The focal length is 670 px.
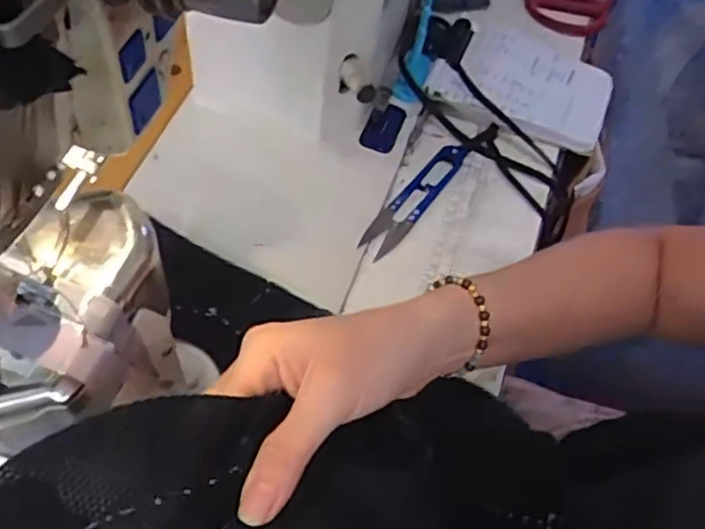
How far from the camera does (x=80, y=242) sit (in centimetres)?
25.0

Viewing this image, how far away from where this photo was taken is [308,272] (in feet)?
1.552

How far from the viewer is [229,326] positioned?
42.6cm

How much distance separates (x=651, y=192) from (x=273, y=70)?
565 millimetres

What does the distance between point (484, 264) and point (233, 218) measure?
18.3 cm

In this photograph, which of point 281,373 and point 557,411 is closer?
point 281,373

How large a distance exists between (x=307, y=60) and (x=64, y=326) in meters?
0.286

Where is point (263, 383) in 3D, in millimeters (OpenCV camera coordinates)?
(-36, 48, 269)

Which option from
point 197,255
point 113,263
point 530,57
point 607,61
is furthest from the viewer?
point 607,61

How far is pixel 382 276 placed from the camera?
1.560ft

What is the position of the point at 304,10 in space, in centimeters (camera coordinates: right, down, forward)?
(-3.1, -16.2, 42.8)

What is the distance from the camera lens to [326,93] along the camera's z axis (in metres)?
0.490

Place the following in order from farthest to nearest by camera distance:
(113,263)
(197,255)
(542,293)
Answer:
(197,255)
(542,293)
(113,263)

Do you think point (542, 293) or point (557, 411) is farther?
point (557, 411)

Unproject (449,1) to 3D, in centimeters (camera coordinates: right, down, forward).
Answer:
(9.5, -25.7, 65.2)

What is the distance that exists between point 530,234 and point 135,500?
1.153 ft

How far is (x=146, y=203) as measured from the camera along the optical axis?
1.475 feet

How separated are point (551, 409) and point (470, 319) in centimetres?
32.9

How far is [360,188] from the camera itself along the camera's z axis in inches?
20.55

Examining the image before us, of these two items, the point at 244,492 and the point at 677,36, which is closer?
the point at 244,492

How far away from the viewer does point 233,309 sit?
434 mm

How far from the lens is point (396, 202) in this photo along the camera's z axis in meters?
0.510

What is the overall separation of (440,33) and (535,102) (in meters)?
0.108
